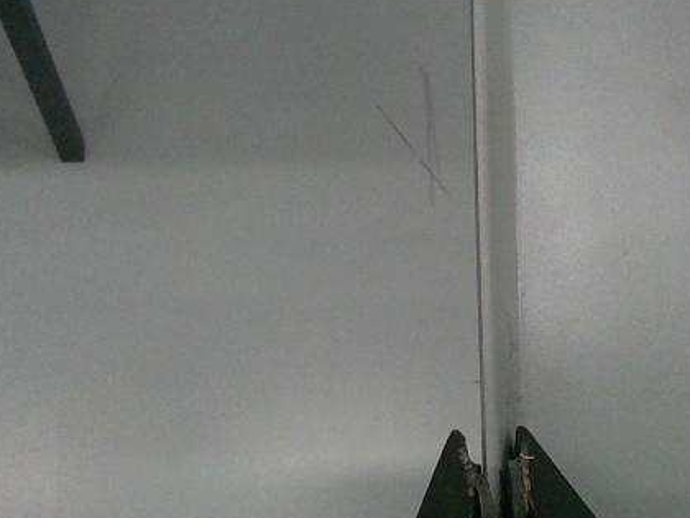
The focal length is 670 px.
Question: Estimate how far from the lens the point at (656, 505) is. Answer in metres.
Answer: Approximately 0.098 m

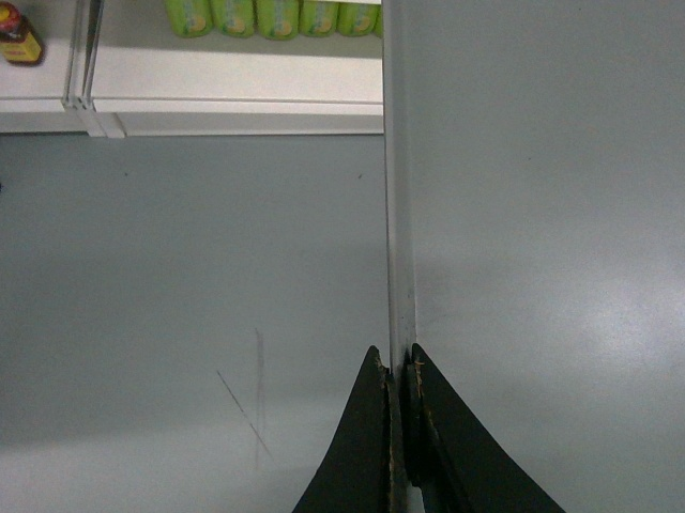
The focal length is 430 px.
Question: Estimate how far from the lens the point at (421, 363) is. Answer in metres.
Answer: Approximately 0.086 m

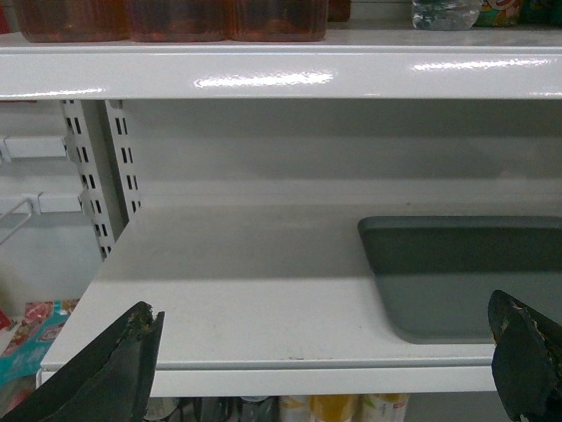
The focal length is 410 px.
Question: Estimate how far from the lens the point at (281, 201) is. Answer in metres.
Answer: Approximately 0.690 m

